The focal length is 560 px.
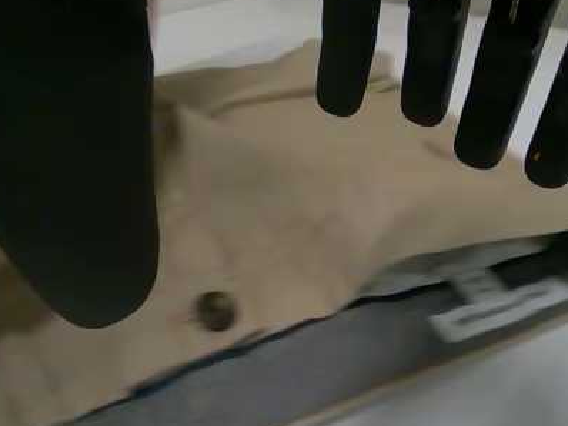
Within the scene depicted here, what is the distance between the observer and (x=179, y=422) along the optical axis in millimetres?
220

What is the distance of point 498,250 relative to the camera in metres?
0.282

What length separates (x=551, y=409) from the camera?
21.5 centimetres

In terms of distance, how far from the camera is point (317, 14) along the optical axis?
0.822 meters

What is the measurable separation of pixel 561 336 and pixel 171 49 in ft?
1.901

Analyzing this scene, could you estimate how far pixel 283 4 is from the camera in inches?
34.65

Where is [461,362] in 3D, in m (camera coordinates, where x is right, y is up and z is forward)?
(0.076, -0.064, 0.232)

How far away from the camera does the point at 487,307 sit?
0.253 metres

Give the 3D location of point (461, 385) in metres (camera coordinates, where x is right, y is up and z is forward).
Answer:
(0.075, -0.073, 0.228)

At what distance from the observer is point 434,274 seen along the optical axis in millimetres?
270

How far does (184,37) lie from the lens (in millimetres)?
738

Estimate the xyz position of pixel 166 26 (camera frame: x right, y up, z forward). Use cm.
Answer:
(-15.7, 25.2, 79.6)

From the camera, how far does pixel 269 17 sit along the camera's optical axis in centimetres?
81.1

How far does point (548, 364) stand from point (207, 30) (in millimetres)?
653
